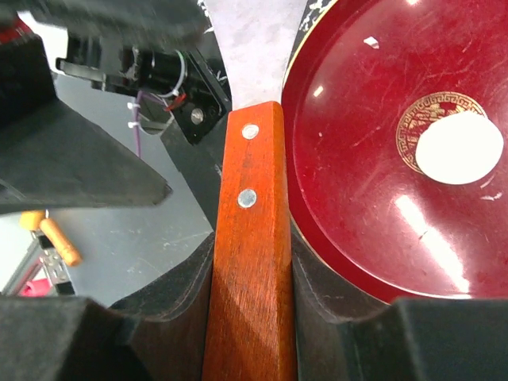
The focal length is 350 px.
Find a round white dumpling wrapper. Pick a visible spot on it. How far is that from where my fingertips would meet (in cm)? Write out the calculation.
Where the fingertips would meet: pixel (238, 234), depth ≈ 14.9 cm
Round white dumpling wrapper: pixel (460, 143), depth ≈ 27.5 cm
Ahead = object depth − fingertip depth = 27.5 − 14.9 = 12.6 cm
Right of the fingertips ≈ 17.2 cm
Down from the fingertips ≈ -5.8 cm
Distance = √(ahead² + right² + down²) = √(12.6² + 17.2² + (-5.8)²) = 22.1 cm
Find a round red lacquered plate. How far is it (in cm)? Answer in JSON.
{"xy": [488, 238], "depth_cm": 27.0}
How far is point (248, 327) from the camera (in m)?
0.092
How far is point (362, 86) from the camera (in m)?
0.322
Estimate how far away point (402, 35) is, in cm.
30.0
